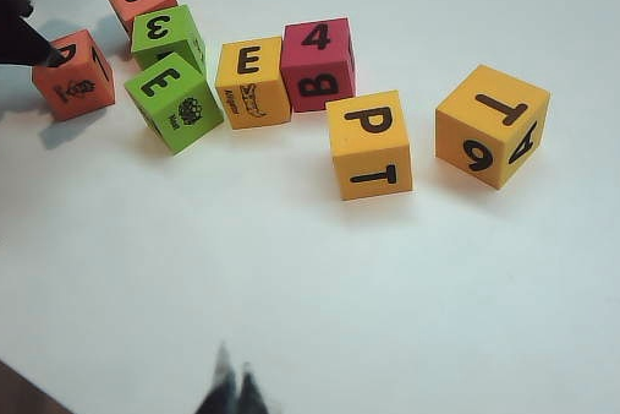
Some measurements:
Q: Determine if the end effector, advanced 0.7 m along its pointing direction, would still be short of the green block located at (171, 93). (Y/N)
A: N
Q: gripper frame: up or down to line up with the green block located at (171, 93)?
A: down
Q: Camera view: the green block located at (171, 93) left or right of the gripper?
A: left
